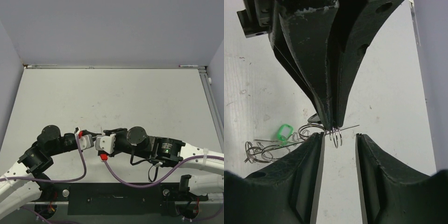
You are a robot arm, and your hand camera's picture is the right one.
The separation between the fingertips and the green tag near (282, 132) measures 25.5 cm.
